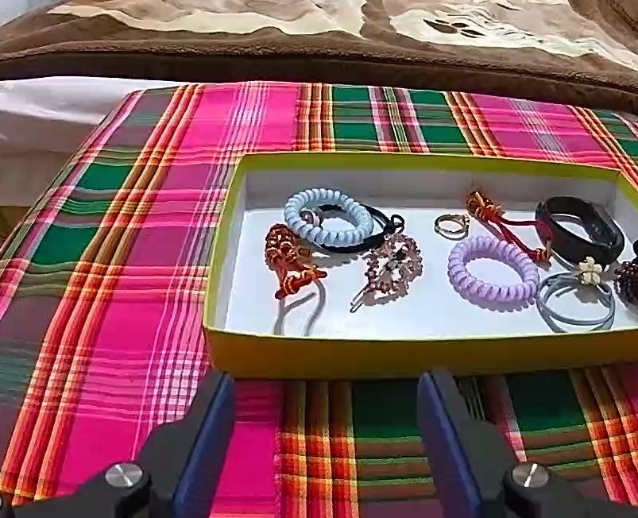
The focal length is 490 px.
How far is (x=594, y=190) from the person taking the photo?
1.048 ft

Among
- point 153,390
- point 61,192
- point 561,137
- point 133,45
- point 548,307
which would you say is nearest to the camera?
point 153,390

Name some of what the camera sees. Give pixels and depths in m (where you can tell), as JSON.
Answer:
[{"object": "orange knot tie", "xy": [292, 260]}, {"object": "pink crystal clip", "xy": [389, 264], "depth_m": 0.274}, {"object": "brown blanket", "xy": [332, 18], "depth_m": 0.874}, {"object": "purple coil hair tie", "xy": [493, 271]}, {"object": "flower", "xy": [576, 308], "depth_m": 0.252}, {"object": "black wristband", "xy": [580, 229]}]

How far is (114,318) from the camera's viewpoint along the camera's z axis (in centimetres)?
24.3

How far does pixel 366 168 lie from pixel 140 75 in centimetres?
42.7

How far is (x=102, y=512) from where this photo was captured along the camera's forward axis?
6.5 cm

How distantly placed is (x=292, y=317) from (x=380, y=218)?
96mm

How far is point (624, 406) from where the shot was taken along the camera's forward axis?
20.4 centimetres

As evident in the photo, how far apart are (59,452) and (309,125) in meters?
0.321

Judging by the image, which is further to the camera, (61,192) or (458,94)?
(458,94)

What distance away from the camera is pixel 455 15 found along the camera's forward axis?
3.308 ft

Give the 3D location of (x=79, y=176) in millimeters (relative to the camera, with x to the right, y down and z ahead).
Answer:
(-183, -62, 339)

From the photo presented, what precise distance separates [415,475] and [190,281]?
15.8cm

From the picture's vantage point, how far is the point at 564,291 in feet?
0.864

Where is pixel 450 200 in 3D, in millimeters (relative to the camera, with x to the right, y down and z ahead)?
(89, -40, 324)

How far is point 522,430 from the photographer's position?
0.659 feet

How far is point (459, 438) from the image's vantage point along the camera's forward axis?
8.9 centimetres

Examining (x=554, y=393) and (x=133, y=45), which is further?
(x=133, y=45)
